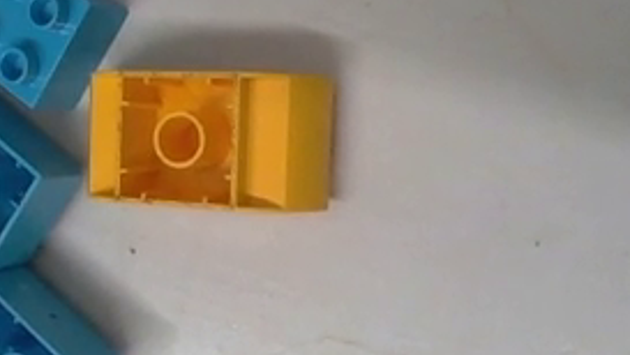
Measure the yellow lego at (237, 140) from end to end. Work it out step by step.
True span ≈ 5.9 cm
Endpoints: (90, 136), (332, 144)
Apparent span = √((332 - 90)² + (144 - 136)²) = 242 px
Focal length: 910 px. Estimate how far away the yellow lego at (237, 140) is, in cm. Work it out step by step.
Distance from the camera = focal length × true span / apparent span = 910 × 5.9 / 242 = 22.2 cm
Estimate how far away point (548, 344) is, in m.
0.20
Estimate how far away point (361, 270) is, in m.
0.22
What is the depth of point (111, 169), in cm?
22.1
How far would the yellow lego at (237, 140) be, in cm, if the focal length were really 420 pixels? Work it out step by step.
Distance from the camera = focal length × true span / apparent span = 420 × 5.9 / 242 = 10.2 cm
